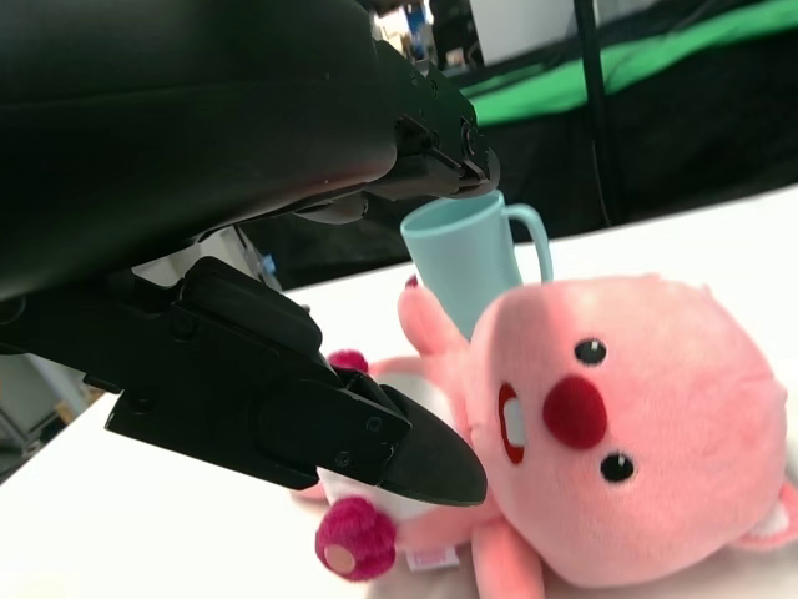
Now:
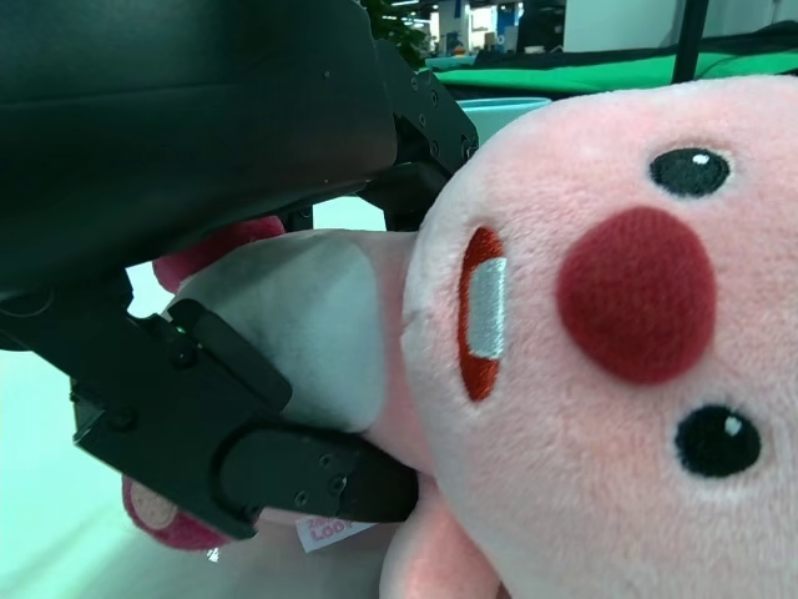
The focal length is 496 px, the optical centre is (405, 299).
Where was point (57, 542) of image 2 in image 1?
out of view
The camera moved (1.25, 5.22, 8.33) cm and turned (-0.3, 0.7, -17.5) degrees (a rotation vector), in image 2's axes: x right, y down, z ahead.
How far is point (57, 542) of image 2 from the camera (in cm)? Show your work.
Same point in image 1: out of view, so can't triangulate
Estimated depth ~ 13.9 cm
